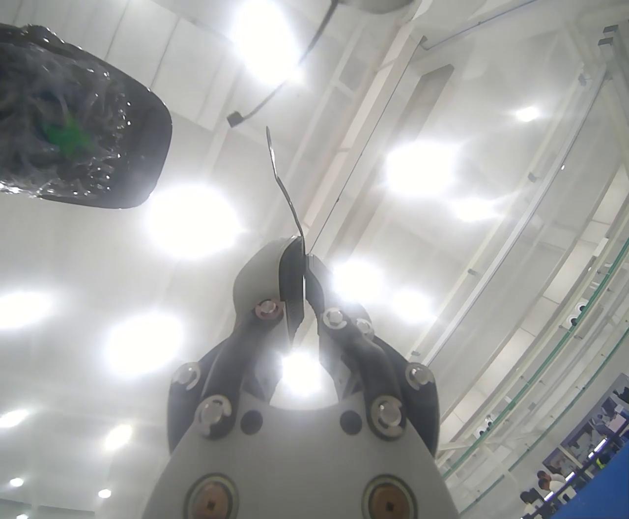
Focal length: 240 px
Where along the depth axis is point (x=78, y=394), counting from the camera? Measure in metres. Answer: About 3.61 m
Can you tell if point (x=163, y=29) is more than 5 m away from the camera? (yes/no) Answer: No
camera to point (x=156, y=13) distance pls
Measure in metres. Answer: About 2.80 m
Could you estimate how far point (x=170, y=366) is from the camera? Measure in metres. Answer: About 4.27 m
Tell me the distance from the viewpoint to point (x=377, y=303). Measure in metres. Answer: About 4.26 m
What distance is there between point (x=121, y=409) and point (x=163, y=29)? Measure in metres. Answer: About 6.06 m
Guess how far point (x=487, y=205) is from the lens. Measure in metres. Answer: About 3.74 m
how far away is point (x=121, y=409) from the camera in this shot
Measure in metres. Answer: About 4.00 m
